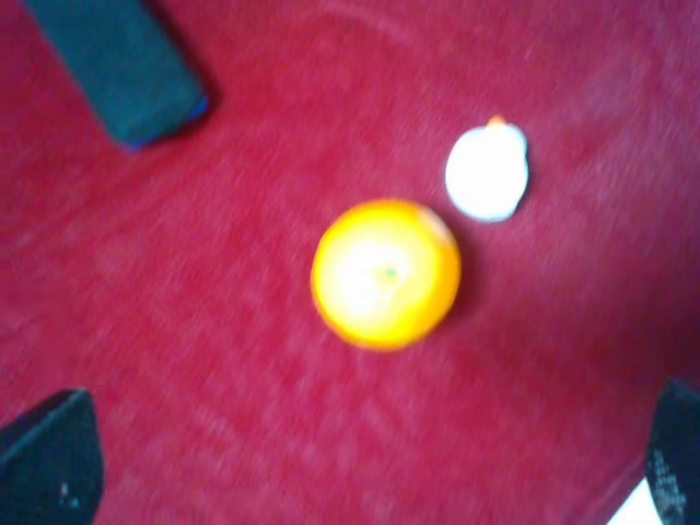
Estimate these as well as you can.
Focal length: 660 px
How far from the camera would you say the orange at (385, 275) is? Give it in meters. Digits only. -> 0.303
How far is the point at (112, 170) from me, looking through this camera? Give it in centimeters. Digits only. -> 37.2
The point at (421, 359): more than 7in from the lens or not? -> yes
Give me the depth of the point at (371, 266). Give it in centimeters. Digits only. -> 30.5
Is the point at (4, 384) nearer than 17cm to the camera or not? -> no
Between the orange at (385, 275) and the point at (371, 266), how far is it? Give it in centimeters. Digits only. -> 0.8
